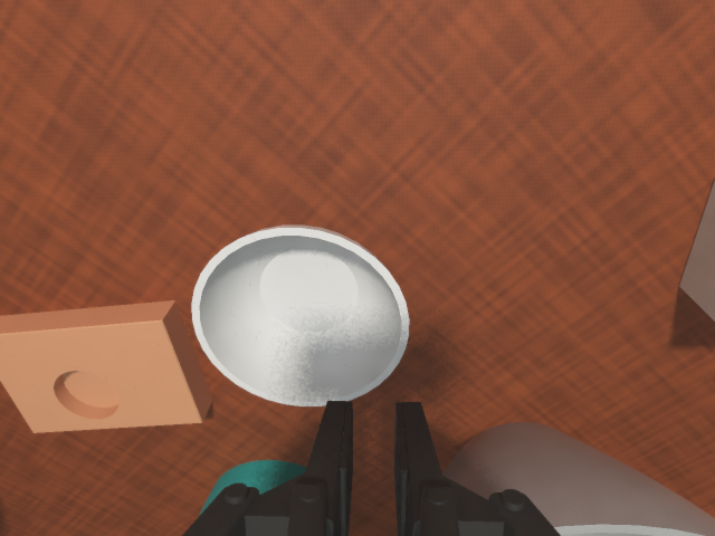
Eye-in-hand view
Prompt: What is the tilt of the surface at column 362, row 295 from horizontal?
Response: 30 deg

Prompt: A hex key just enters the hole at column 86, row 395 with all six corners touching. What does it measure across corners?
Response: 1 inch

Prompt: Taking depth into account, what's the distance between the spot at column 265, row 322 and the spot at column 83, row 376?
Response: 4 inches

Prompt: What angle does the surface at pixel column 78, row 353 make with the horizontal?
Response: 0 deg

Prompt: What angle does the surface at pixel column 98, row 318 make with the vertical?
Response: 0 deg

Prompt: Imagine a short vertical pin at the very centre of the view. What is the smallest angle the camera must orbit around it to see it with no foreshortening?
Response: 61 deg

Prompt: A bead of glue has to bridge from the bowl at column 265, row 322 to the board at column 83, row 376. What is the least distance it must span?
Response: 1 inch

